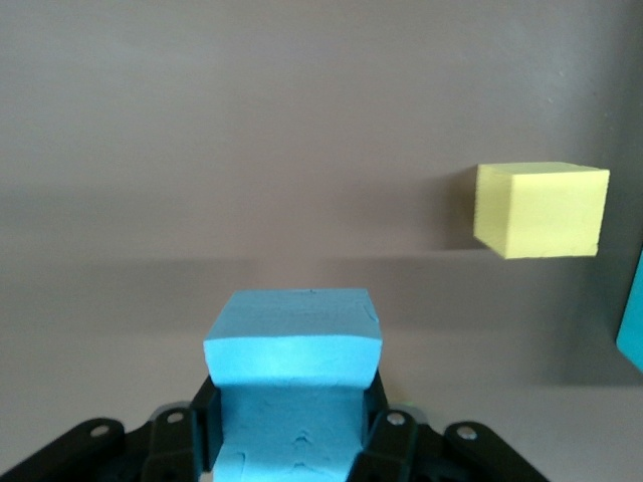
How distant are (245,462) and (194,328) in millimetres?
231

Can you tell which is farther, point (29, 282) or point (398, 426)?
point (29, 282)

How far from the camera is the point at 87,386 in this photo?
14.34 inches

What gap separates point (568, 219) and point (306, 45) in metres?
0.220

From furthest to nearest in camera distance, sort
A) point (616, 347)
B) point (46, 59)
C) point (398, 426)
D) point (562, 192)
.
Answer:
point (616, 347) > point (46, 59) > point (562, 192) > point (398, 426)

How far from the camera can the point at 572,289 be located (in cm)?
34.4

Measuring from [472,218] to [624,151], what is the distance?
12.8 cm

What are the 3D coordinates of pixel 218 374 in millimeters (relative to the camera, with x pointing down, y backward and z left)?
(45, -134, 36)

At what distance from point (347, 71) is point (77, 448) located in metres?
0.269

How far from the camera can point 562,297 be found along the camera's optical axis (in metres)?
0.346

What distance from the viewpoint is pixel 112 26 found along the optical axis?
27.2 centimetres

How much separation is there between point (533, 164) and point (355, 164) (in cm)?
13.8

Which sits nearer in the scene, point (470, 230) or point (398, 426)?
point (398, 426)

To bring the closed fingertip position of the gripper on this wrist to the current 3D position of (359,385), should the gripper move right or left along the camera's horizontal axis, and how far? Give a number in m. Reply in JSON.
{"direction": "right", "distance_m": 0.023}

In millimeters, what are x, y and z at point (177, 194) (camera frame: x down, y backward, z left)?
(-39, -310, 117)

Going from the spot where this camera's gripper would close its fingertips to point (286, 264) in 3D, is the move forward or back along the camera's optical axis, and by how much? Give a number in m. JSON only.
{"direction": "forward", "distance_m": 0.166}

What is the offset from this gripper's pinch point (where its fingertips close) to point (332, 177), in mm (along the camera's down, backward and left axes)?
(-111, -145, -17)

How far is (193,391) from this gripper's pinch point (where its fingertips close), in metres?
0.248

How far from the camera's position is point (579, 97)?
29.3 centimetres

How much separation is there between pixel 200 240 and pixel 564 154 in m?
0.302

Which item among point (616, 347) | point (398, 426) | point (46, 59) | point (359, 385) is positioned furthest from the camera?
point (616, 347)

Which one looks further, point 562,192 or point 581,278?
point 581,278

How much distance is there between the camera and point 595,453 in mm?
403

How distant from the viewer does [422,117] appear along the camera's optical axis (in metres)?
0.296

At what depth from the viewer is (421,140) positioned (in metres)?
0.301

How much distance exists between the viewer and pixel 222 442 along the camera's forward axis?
0.136 meters

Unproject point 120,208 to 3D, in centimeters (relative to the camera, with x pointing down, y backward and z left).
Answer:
(-2.8, -31.2, 16.5)
